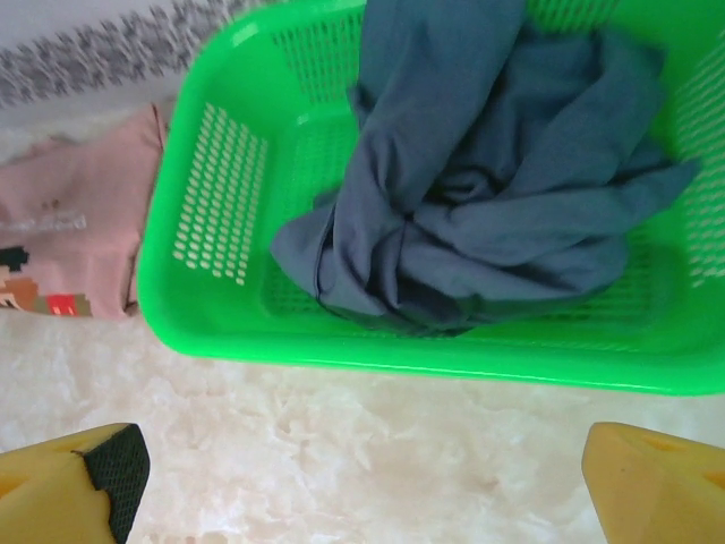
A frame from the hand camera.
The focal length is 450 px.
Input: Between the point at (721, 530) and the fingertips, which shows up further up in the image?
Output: The fingertips
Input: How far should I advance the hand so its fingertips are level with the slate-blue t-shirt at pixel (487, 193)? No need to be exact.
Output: About 19 cm
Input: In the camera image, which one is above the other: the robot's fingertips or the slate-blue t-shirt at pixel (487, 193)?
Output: The slate-blue t-shirt at pixel (487, 193)
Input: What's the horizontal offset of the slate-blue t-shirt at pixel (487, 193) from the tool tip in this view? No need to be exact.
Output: 7 cm to the right
